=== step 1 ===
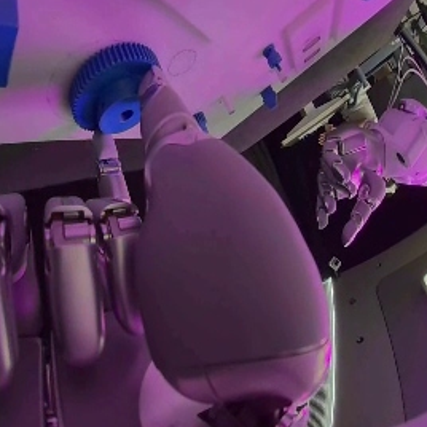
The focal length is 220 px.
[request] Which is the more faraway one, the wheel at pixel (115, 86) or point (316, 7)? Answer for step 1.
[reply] Point (316, 7)
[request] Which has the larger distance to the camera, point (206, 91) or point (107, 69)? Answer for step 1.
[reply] Point (206, 91)
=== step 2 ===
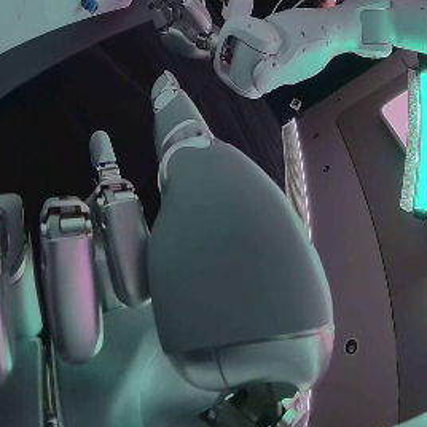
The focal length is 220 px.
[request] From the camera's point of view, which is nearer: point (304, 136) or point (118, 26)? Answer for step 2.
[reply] Point (118, 26)
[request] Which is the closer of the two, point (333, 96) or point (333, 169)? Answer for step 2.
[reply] Point (333, 169)
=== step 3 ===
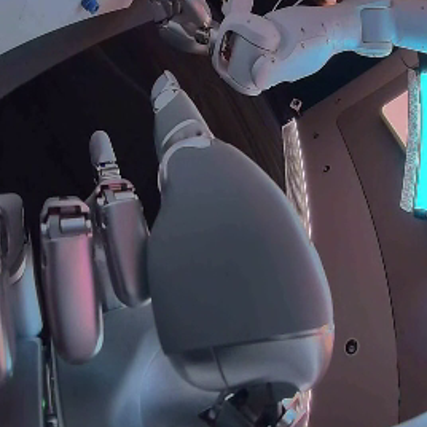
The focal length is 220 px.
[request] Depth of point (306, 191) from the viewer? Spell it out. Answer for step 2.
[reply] One thousand eight hundred sixty-seven millimetres
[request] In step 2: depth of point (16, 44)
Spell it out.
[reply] One hundred thirty-nine millimetres
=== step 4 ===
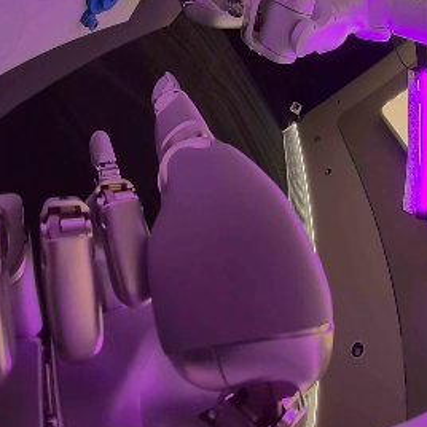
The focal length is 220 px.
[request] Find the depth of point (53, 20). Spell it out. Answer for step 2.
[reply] One hundred seventy millimetres
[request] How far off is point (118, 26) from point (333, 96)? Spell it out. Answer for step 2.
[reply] Two thousand seven hundred forty-three millimetres
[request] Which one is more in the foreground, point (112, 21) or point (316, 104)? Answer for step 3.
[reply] Point (112, 21)
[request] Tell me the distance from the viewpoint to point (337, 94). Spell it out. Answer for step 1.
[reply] One thousand three hundred sixty millimetres
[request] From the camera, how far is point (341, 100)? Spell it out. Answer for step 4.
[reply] Two thousand two hundred twenty-five millimetres
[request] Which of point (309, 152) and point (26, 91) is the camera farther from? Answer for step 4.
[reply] Point (309, 152)
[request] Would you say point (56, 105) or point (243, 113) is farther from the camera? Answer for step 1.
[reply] Point (243, 113)
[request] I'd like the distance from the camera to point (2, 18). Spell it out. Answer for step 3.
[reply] Ninety-six millimetres
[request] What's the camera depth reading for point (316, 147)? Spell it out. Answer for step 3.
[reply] Two thousand ninety-four millimetres
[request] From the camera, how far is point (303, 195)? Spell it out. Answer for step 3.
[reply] One thousand eight hundred seventy-four millimetres
